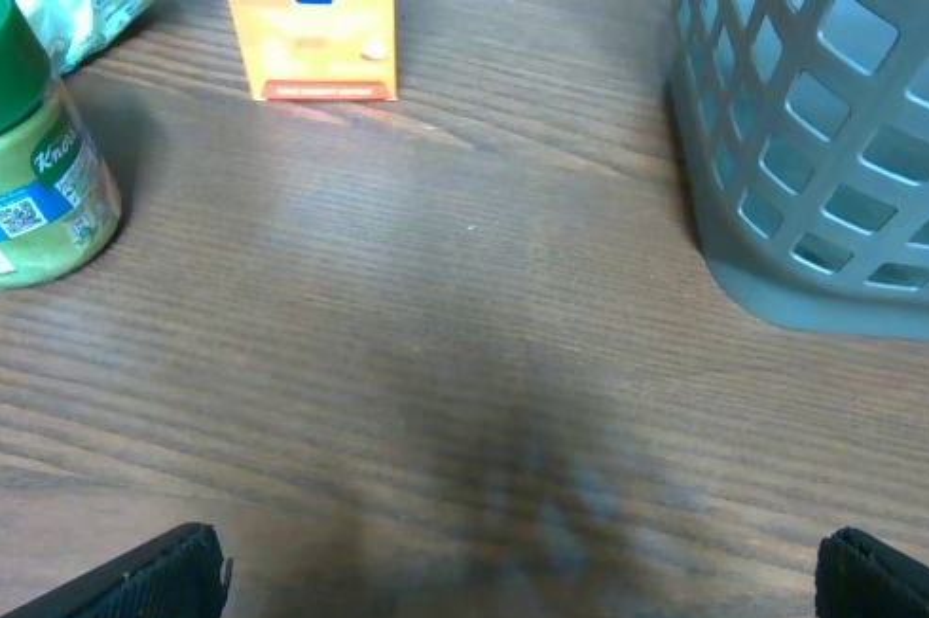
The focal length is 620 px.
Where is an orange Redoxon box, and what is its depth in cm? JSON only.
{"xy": [317, 44], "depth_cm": 27.0}
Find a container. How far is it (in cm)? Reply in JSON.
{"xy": [899, 124], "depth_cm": 17.3}
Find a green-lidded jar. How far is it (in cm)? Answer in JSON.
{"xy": [14, 207], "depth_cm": 19.2}
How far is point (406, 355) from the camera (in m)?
0.225
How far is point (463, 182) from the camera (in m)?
0.277
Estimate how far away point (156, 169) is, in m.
0.256
